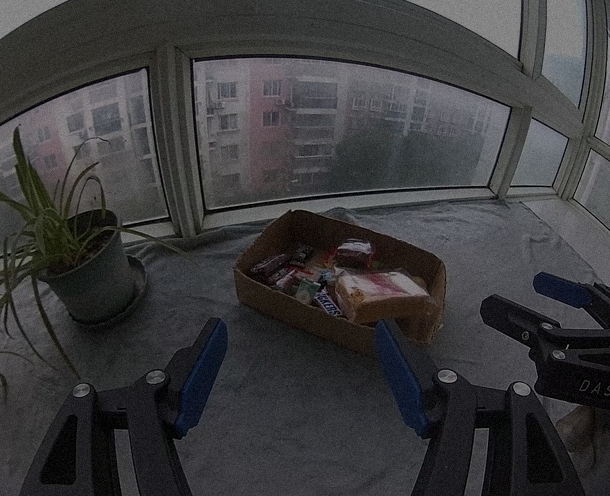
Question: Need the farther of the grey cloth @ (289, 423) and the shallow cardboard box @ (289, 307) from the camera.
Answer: shallow cardboard box

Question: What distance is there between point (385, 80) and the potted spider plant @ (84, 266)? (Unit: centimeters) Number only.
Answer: 57.3

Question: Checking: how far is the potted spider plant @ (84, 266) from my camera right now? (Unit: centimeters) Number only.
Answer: 23.9

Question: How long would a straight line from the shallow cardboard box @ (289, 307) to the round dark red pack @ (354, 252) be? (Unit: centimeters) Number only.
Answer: 13.6

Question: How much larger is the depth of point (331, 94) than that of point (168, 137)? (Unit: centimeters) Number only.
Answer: 10.3

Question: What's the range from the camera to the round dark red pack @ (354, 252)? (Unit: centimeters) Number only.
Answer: 39.3

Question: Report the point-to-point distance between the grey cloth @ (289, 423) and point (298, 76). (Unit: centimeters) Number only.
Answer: 49.7

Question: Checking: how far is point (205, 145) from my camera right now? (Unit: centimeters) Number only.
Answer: 42.3

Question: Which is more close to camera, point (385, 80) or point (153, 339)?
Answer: point (153, 339)

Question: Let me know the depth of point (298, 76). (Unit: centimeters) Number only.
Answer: 40.0

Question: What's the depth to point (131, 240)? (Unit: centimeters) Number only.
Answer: 43.4

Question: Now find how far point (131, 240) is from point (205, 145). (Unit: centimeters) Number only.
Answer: 22.0

